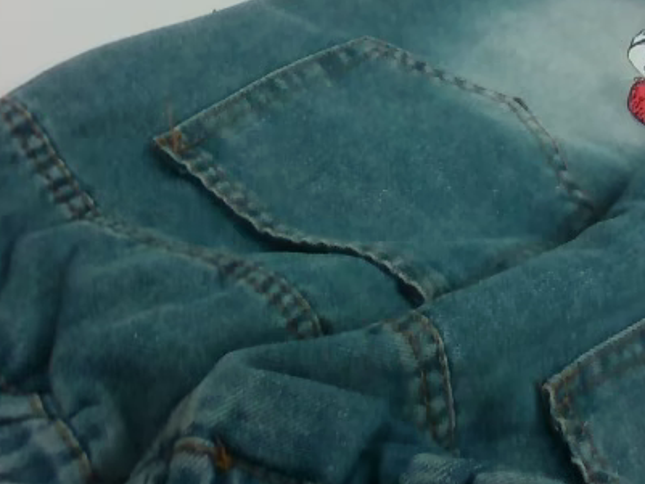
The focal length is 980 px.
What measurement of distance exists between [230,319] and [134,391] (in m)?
0.03

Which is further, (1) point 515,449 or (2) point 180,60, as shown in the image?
(2) point 180,60

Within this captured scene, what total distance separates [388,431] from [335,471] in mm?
20

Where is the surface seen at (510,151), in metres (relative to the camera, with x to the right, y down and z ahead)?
(0.067, -0.032, 0.355)

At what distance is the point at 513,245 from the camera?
0.32 m

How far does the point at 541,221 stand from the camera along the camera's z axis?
33.4 cm

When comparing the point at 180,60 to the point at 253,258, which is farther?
the point at 180,60

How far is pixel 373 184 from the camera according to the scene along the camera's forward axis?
1.069 ft

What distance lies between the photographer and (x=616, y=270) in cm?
30.9

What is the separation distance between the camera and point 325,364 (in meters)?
0.26

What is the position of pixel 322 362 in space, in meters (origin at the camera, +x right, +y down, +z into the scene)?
(0.000, 0.032, 0.256)

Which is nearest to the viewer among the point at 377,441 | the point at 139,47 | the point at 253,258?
the point at 377,441

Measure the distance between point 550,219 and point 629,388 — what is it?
0.07m

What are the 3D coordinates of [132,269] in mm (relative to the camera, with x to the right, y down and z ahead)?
(-53, 8, 270)

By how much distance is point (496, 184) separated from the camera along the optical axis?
0.34 m

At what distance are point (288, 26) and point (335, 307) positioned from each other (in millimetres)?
135

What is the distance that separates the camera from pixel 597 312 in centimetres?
29.7

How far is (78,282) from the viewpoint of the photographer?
265 mm

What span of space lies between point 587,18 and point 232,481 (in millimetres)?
291

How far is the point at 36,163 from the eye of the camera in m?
0.29

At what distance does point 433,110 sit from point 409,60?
2.8 cm

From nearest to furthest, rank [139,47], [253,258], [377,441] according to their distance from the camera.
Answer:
[377,441] < [253,258] < [139,47]

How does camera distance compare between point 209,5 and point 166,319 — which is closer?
point 166,319
